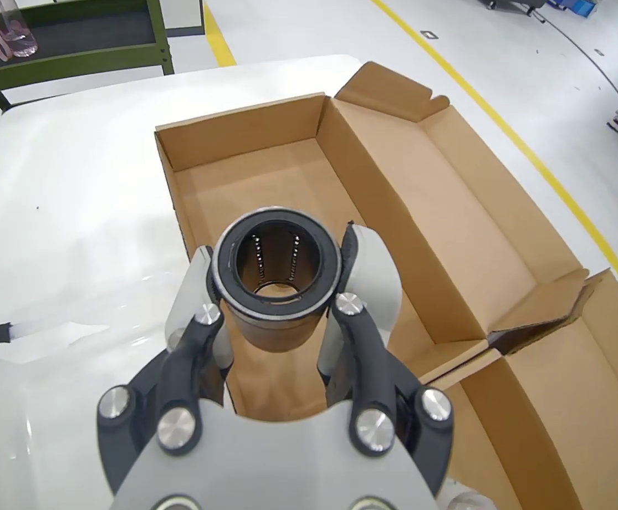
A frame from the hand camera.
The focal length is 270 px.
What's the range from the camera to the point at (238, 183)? I'd estimate 32.4 centimeters.
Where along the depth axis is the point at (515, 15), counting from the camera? Roughly 227.4 centimeters.
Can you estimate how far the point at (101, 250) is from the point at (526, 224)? Approximately 53.5 centimeters.
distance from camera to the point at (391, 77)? Roughly 33.5 centimeters from the viewpoint.
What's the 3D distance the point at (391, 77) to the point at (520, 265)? Around 29.6 centimeters.
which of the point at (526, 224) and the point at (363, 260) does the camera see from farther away I think the point at (526, 224).
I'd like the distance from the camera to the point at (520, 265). Approximately 35.3 centimeters.
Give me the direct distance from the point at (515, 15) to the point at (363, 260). It comes to 364.2 centimeters.
